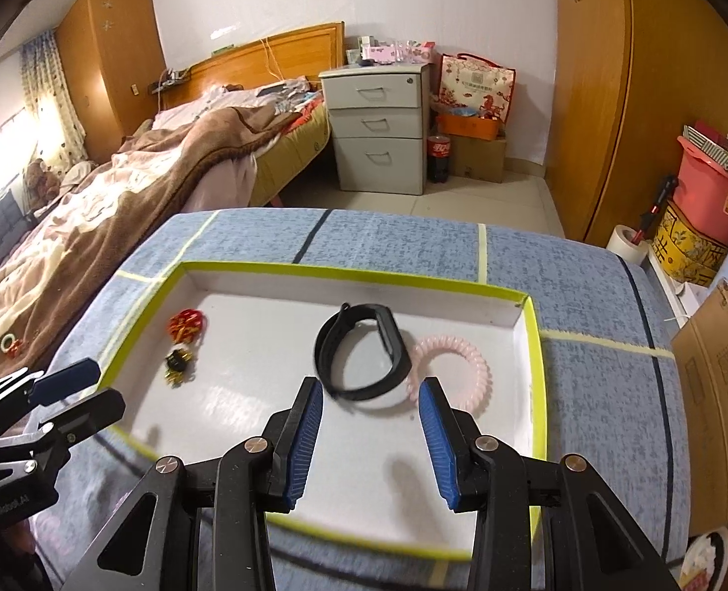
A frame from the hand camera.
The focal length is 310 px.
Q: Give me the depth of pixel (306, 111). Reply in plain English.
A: About 109.8 cm.
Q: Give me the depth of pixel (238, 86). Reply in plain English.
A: About 138.9 cm.
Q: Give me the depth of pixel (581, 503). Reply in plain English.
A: About 4.6 cm.
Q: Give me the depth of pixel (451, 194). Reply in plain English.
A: About 129.1 cm.
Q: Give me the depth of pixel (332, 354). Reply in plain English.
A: About 18.6 cm.
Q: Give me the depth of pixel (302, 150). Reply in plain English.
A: About 104.0 cm.
